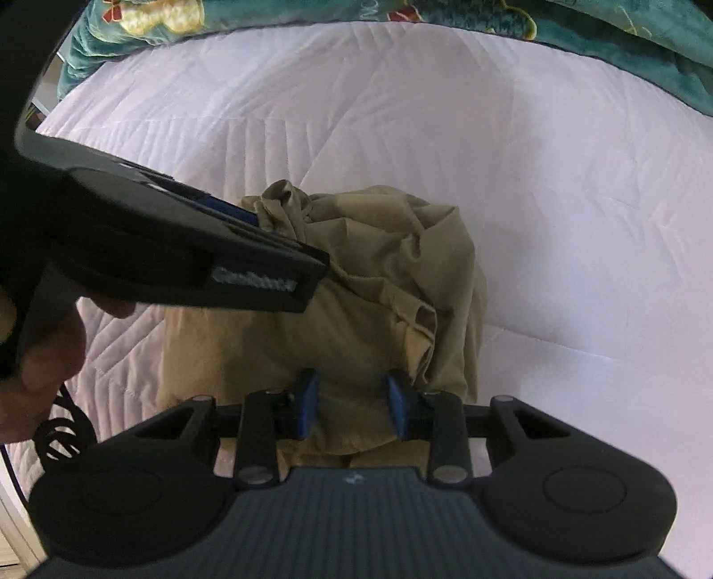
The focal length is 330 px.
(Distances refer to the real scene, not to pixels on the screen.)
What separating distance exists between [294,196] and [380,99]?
0.531 feet

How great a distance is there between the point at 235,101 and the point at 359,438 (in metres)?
0.321

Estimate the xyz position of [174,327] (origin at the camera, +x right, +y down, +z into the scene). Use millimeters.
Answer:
(-94, 15, 156)

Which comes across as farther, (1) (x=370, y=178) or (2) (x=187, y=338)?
(1) (x=370, y=178)

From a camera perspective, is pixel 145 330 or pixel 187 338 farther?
pixel 145 330

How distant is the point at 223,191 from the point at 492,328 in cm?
21.7

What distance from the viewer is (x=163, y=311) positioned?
20.8 centimetres

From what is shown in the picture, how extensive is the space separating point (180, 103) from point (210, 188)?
173 mm

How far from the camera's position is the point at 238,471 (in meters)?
0.057

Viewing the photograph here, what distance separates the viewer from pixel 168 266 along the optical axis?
0.192ft

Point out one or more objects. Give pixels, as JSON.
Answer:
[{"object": "coiled black cable", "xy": [63, 434]}]

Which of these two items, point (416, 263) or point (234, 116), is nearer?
point (416, 263)

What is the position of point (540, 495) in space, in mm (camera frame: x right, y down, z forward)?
(34, 36, 45)

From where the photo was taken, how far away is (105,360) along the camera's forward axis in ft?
0.680

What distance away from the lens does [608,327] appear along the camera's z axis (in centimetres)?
16.7

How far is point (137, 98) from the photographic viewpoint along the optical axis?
32.8 centimetres

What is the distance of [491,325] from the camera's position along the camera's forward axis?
0.181m

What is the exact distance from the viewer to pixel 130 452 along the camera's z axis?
0.178 ft
